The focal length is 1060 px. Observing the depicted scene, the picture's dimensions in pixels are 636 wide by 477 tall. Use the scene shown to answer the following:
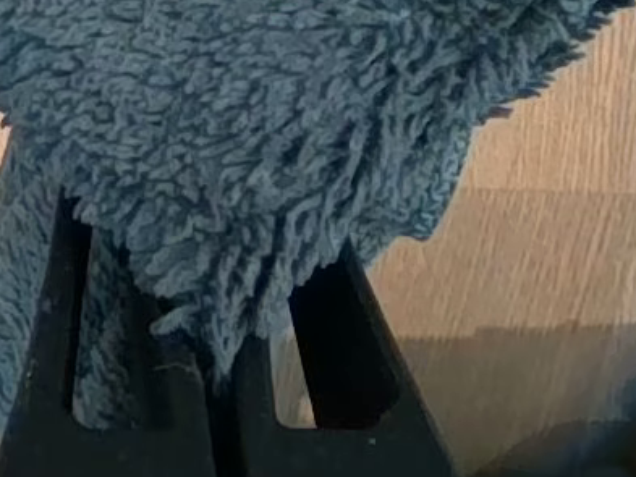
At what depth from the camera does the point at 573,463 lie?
0.632 m

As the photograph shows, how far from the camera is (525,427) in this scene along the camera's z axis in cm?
61.7

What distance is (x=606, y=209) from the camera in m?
0.561

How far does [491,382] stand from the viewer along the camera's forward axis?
59.9cm

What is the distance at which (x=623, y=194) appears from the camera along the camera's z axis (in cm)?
55.9

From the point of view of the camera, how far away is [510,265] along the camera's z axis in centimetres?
56.7
